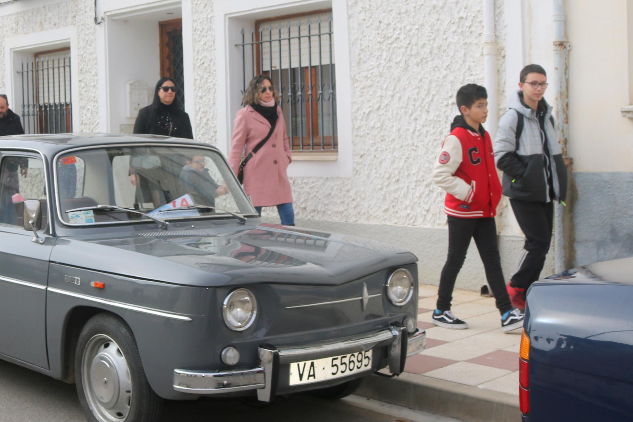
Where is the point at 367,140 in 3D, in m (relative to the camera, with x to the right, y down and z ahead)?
(0.46, -0.66, 9.12)

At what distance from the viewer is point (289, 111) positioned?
10074 millimetres

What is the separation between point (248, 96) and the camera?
8.49 meters

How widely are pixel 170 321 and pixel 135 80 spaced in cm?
817

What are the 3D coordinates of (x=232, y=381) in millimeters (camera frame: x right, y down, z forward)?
(-372, 740, 4275)

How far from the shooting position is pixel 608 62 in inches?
295

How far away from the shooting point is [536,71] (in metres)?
6.71

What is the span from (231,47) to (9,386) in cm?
538

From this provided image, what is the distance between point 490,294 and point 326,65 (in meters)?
2.91

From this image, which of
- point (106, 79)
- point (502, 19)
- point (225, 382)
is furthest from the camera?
point (106, 79)

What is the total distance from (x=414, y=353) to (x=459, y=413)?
556 mm

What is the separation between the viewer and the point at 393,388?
18.5 feet

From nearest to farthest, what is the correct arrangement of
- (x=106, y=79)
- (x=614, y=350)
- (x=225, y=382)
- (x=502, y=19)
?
1. (x=614, y=350)
2. (x=225, y=382)
3. (x=502, y=19)
4. (x=106, y=79)

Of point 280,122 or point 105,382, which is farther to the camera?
point 280,122

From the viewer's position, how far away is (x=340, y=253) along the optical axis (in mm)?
4978

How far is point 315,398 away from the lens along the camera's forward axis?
5.64 m

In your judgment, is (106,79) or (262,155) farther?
(106,79)

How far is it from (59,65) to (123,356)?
9351 mm

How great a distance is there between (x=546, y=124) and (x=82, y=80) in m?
7.16

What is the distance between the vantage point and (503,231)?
26.5 ft

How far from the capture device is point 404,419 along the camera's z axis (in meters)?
5.38

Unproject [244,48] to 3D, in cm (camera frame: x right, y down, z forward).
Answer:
(-77, -175, 1032)

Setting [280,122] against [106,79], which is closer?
[280,122]
